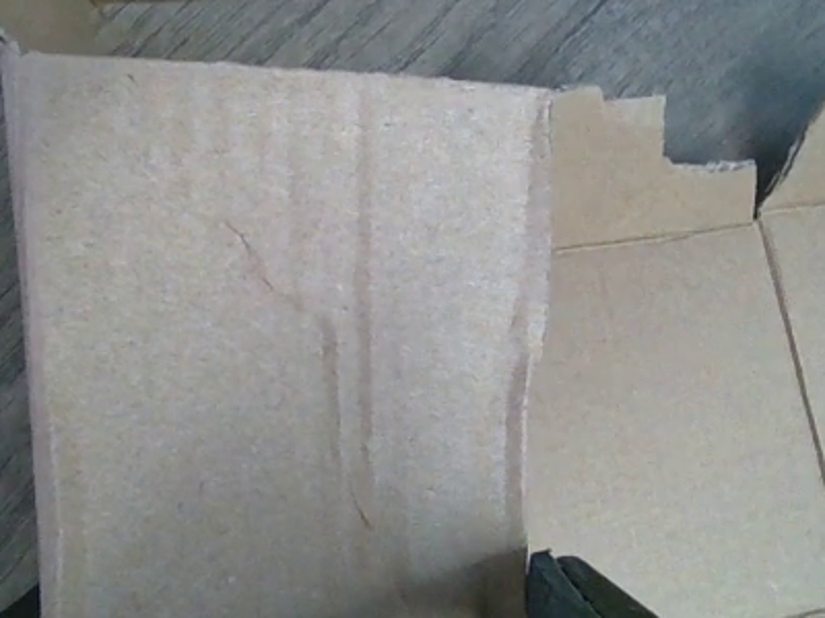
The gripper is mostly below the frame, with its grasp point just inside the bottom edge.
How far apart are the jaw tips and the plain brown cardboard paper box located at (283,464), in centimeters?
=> 2.6
